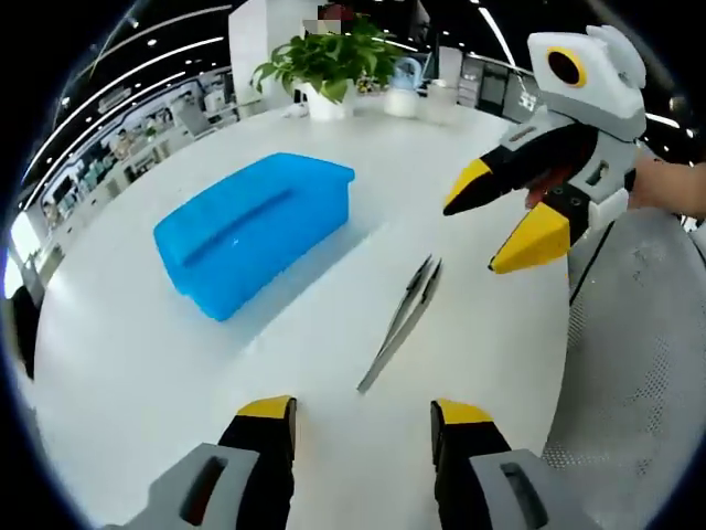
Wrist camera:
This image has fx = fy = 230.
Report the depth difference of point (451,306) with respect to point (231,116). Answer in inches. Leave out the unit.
-63.4
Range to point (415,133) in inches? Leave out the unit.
18.0
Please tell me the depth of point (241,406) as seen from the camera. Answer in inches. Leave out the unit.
4.7
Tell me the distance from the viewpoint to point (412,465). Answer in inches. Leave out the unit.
4.0
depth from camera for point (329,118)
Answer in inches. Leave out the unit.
20.7
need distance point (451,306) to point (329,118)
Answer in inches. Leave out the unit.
24.6
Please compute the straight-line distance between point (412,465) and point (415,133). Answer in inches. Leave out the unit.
23.3
